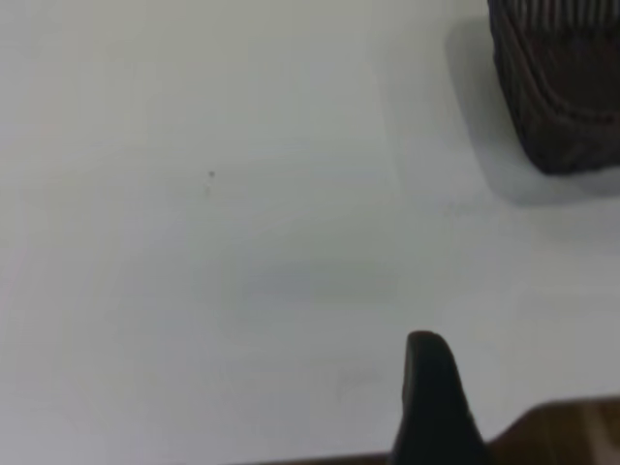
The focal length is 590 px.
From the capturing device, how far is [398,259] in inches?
18.13

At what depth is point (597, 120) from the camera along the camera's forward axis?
388mm

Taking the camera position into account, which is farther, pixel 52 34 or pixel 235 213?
pixel 52 34

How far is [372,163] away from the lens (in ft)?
1.64

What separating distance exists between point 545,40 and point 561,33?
1.6 cm

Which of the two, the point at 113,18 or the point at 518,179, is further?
the point at 113,18

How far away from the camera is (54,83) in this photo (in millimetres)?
544

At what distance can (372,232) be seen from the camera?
47.1 cm

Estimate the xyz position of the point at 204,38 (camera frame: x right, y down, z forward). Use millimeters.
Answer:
(-105, -190, 563)

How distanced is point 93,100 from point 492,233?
36.4 centimetres

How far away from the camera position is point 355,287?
17.75 inches

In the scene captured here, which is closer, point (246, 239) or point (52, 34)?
point (246, 239)

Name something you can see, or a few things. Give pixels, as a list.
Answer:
- basket [562,87]

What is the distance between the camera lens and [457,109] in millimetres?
520

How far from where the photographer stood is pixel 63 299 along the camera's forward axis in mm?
453

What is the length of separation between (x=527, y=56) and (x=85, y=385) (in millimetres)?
384

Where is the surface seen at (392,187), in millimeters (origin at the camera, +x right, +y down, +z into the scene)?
(63, -43, 489)

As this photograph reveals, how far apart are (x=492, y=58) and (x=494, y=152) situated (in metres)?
0.10
